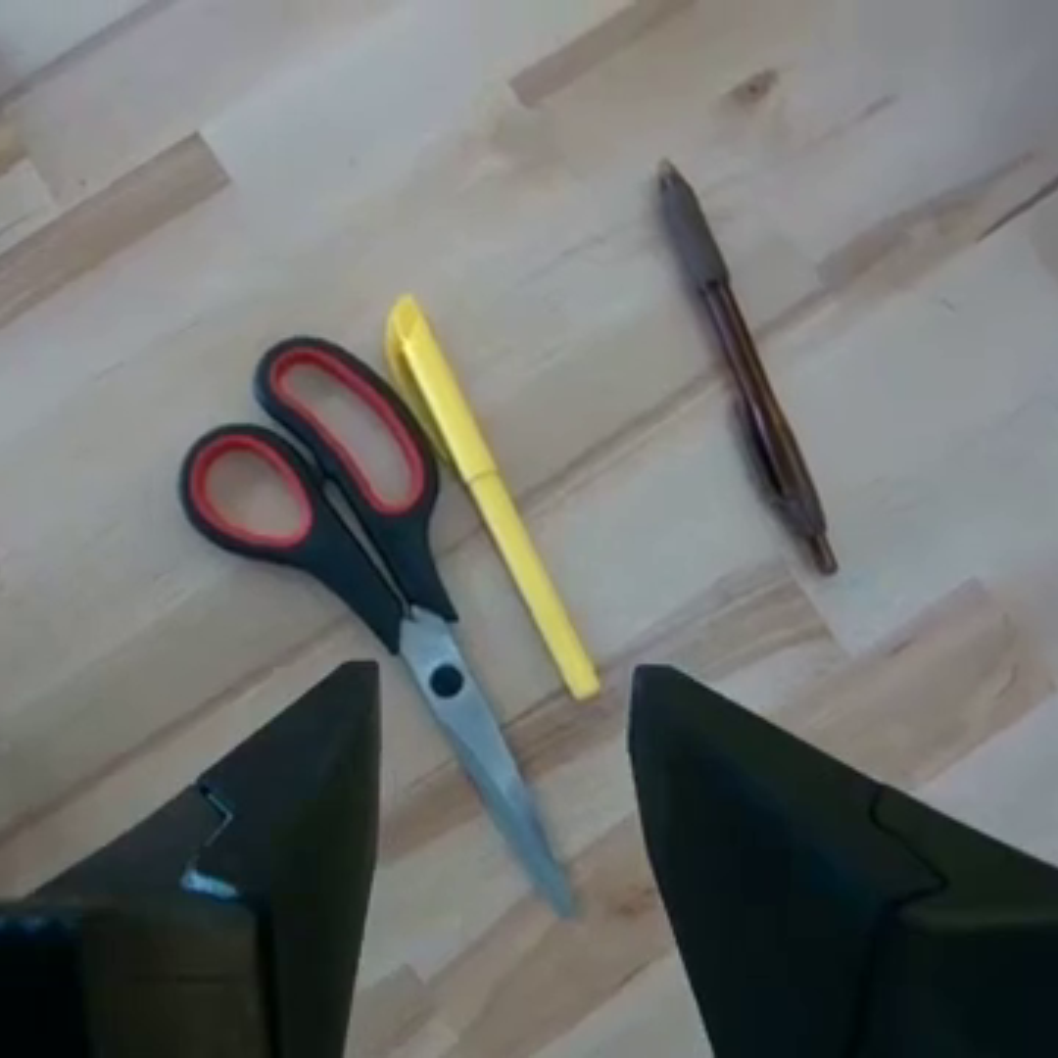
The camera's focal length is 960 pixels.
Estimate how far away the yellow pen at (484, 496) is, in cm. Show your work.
True span ≈ 13.6 cm
Edge pixels: (391, 310), (586, 699)
Span in pixels = √((586 - 391)² + (699 - 310)²) = 435 px
Depth = focal length · true span / span in pixels = 960 · 13.6 / 435 = 30.0 cm
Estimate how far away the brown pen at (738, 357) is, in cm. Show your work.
True span ≈ 14.0 cm
Edge pixels: (665, 162), (818, 569)
Span in pixels = √((818 - 665)² + (569 - 162)²) = 435 px
Depth = focal length · true span / span in pixels = 960 · 14.0 / 435 = 30.9 cm
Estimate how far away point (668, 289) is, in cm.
30.8
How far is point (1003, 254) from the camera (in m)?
0.31
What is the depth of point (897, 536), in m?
0.30
